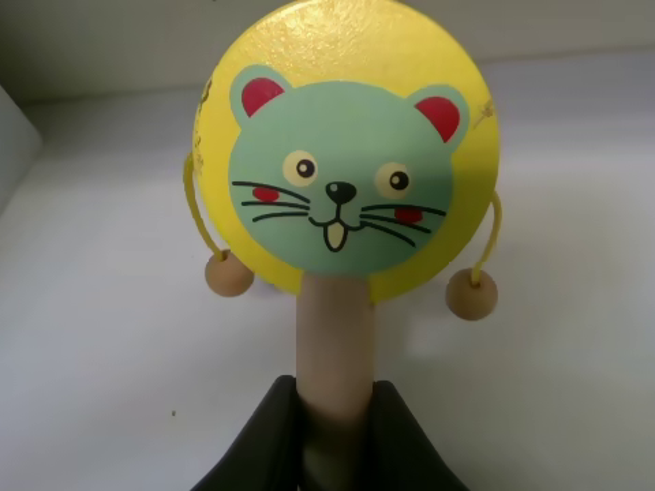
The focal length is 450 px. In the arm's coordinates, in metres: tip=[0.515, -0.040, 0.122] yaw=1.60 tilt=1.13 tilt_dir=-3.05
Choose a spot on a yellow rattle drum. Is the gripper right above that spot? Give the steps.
Yellow rattle drum: at (343, 172)
Spot straight below the gripper: (338, 386)
Error right in the picture: about 0.007 m
Error up in the picture: about 0.020 m
Picture right, in the arm's axes = (cos(yaw), sin(yaw)) = (cos(1.60), sin(1.60)) = (-0.029, 1.000)
Picture up, in the arm's axes = (-sin(yaw), cos(yaw)) = (-1.000, -0.029)
Move = error right * picture right + error up * picture up = 0.007 * (-0.029, 1.000) + 0.020 * (-1.000, -0.029) = (-0.020, 0.006) m
Target = tip + move = (0.515, -0.040) + (-0.020, 0.006) = (0.495, -0.034) m
Length of the move = sqrt((-0.020)^2 + 0.006^2) = 0.021 m
Lined up (within 0.02 m)? 0.021 >= 0.02, so no
